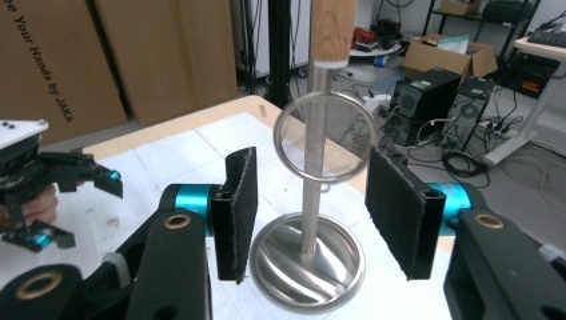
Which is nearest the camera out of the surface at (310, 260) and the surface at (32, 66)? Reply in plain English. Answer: The surface at (310, 260) is nearer the lens.
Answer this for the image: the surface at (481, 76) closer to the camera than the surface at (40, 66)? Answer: No.
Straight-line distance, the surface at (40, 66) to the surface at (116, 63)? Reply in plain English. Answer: That's roughly 35 centimeters.
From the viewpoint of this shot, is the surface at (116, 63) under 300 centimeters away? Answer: Yes.
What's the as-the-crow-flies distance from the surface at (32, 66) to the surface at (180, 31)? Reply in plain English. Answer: That's roughly 79 centimeters.
